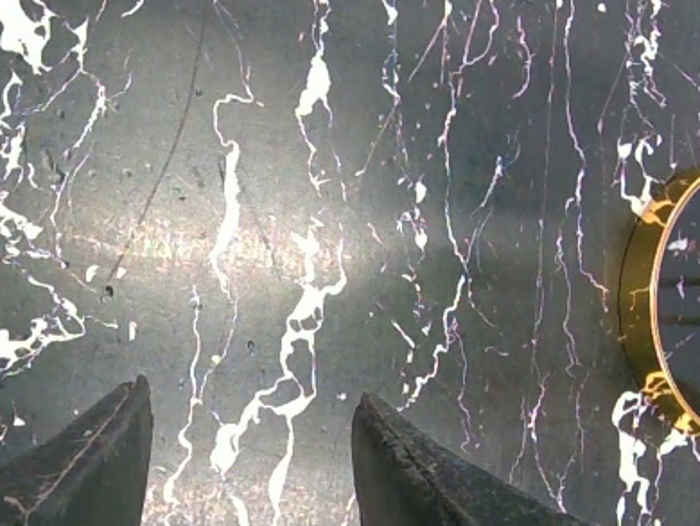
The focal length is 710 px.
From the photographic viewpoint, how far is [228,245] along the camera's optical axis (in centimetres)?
29.6

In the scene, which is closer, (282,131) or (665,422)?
(282,131)

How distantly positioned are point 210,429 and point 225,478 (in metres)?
0.022

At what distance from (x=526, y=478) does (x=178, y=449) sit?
17.6cm

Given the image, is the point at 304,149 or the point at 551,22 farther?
the point at 551,22

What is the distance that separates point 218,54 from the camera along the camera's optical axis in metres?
0.299

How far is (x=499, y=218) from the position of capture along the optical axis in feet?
1.165

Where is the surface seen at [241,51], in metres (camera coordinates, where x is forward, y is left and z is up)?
(0.304, 0.047, 0.090)

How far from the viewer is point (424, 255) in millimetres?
336

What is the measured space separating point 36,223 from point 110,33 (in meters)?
0.083

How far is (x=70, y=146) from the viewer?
27.1 centimetres

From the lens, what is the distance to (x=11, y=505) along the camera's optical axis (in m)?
0.077

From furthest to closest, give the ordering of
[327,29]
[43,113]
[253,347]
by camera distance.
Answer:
[327,29], [253,347], [43,113]

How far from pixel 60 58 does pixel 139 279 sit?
0.092m

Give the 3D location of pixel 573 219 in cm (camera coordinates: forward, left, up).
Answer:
(37.4, -11.1, 2.1)

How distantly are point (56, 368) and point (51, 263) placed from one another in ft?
0.137

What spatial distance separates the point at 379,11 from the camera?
0.334 metres

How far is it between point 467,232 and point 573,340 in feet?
0.267

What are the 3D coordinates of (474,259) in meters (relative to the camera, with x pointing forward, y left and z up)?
(0.348, -0.058, 0.001)

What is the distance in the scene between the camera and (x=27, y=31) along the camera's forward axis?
0.874ft

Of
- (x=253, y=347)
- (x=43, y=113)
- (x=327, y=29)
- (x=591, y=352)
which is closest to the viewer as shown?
(x=43, y=113)

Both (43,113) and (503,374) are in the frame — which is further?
(503,374)

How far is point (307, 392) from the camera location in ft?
1.007
